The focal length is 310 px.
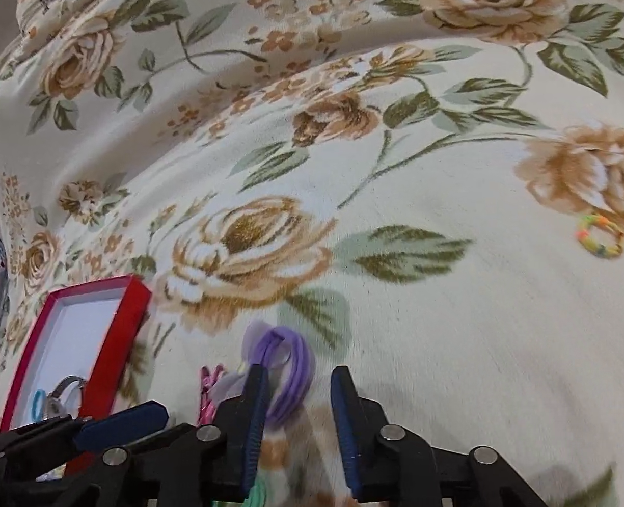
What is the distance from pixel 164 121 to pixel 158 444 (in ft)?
1.335

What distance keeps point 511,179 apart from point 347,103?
0.581 feet

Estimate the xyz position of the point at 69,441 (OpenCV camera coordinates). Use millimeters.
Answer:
(-129, 95, 106)

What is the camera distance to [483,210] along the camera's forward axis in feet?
0.521

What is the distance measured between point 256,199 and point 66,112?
0.408 meters

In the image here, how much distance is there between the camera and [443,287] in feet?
0.464

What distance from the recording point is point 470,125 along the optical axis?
0.207 meters

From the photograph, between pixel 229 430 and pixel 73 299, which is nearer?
pixel 229 430

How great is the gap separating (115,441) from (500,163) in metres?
0.286

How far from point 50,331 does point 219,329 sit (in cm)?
31.1

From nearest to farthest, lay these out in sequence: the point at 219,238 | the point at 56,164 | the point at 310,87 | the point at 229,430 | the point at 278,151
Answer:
the point at 229,430 < the point at 219,238 < the point at 278,151 < the point at 310,87 < the point at 56,164

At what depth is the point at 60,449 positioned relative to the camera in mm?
99

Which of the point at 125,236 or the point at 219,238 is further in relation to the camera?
the point at 125,236

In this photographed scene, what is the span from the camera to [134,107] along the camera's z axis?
361mm

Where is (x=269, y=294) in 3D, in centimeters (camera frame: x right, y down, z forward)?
(-2.5, 2.4, 18.3)

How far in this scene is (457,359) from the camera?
0.386 feet

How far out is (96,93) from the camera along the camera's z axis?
1.135ft

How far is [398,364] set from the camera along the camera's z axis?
0.128 meters

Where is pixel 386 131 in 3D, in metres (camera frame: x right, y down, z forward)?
(0.061, -0.101, 0.240)

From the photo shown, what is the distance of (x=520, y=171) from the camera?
163 mm

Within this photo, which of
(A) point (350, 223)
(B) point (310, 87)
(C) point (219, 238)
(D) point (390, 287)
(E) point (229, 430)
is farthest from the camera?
(B) point (310, 87)

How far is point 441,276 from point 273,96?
30.0 cm

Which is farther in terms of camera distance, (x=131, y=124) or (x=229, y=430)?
(x=131, y=124)
